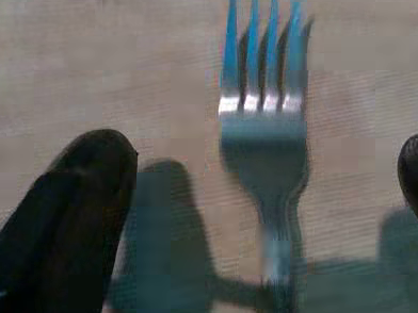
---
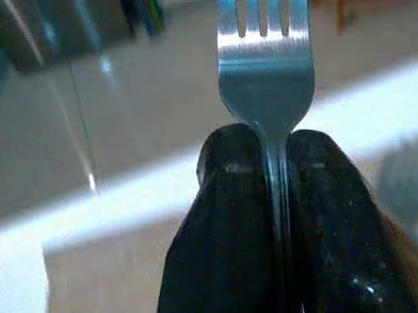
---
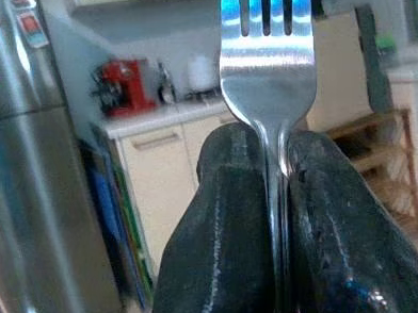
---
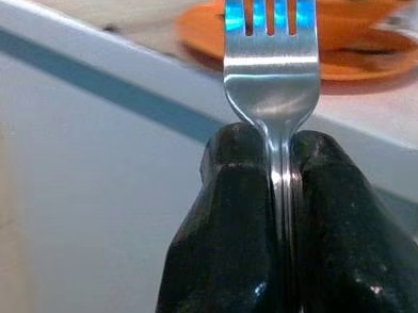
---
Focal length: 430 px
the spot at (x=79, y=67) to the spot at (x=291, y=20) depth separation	26.7 centimeters.
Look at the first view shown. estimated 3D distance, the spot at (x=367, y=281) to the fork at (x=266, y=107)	5.2 centimeters.
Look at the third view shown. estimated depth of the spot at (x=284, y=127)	9.5 centimeters.
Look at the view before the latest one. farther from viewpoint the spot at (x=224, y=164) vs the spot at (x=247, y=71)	The spot at (x=247, y=71).
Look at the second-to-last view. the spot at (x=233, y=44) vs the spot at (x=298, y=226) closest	The spot at (x=298, y=226).
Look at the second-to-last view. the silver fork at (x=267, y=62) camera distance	11.0 centimeters.
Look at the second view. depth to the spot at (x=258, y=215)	6.8 centimeters.
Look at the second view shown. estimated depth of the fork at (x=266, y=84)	10.5 centimeters.
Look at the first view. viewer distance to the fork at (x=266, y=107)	12.1 centimeters.
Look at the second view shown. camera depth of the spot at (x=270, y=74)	10.7 centimeters.
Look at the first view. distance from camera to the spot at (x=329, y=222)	11.1 centimeters.
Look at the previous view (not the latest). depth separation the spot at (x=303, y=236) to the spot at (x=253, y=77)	4.3 centimeters.
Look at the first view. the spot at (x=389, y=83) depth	12.9 centimeters.
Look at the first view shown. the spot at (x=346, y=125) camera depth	12.3 centimeters.
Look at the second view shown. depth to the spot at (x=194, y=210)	7.1 centimeters.
